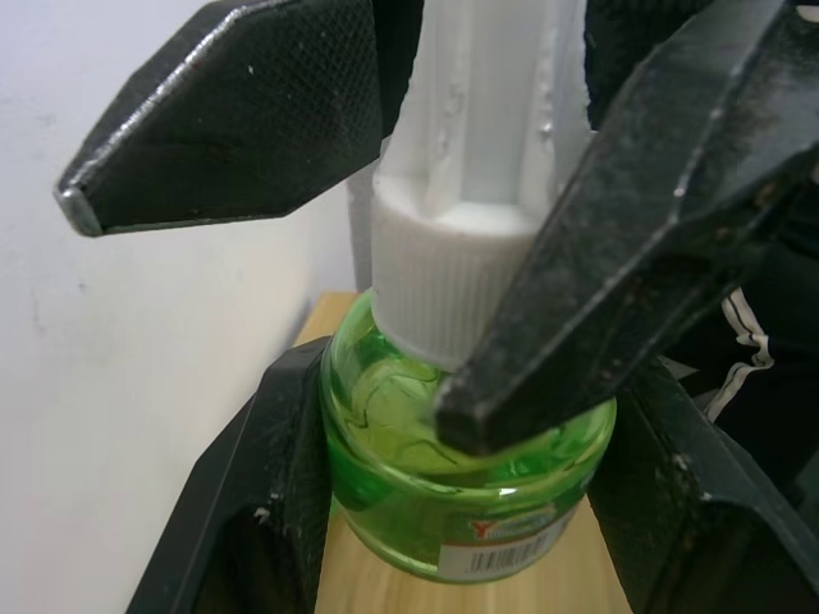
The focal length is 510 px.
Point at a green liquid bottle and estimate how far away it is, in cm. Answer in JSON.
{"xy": [467, 480], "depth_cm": 6.1}
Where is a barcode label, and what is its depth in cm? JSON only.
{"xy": [504, 549], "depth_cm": 6.8}
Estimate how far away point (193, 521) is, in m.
0.056
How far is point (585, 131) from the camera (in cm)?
5.4
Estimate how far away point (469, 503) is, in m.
0.061
